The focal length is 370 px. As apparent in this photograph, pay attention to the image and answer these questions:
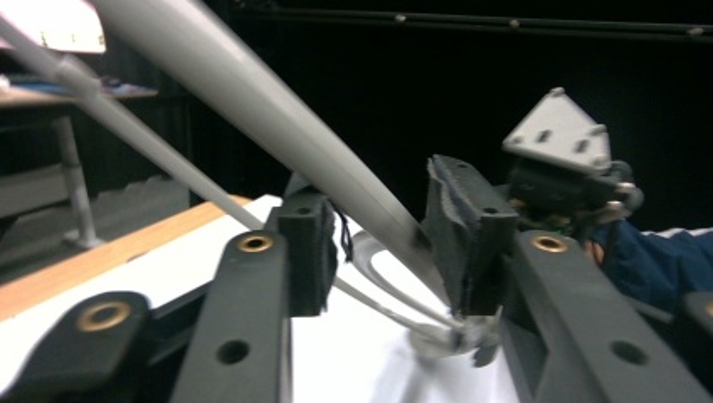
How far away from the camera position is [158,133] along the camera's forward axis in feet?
7.894

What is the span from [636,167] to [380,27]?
2.417ft

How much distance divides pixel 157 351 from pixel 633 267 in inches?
16.76

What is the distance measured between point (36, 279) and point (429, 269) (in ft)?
1.706

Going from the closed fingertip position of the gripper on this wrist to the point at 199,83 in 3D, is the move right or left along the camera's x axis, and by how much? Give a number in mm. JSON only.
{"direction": "left", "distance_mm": 43}

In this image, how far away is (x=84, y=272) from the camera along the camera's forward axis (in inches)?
17.94

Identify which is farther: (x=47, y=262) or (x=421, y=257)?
(x=47, y=262)

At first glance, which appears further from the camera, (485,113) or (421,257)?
(485,113)

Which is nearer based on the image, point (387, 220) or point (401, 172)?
point (387, 220)

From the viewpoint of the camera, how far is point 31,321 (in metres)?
0.347

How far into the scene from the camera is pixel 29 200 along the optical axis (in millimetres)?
1509

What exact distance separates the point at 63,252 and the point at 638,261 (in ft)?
6.713

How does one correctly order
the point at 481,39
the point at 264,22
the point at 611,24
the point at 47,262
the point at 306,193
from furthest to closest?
the point at 47,262 > the point at 264,22 > the point at 481,39 > the point at 611,24 > the point at 306,193

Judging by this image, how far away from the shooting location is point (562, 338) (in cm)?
5.6

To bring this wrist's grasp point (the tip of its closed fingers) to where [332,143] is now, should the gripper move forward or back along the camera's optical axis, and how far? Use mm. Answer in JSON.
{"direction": "back", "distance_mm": 19}

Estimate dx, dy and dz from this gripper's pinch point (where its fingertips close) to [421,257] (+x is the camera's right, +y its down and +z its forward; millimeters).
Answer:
(12, 17, 13)

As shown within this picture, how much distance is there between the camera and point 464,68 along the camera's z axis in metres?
0.947

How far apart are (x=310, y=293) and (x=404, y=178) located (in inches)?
40.59

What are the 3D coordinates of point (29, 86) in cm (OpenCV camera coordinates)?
(-103.1, -36.4, 114.2)

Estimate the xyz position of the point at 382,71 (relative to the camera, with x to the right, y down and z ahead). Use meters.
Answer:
(0.075, -0.380, 1.060)

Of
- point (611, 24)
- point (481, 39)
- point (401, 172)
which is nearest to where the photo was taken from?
point (611, 24)

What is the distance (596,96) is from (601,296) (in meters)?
0.955

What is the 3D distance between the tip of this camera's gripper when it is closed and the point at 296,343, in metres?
0.285

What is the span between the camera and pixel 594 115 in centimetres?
84.2

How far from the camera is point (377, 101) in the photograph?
1.089m

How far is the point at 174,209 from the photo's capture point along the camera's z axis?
2134 mm

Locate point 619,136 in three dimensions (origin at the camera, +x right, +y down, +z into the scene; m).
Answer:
(0.603, -0.150, 0.831)
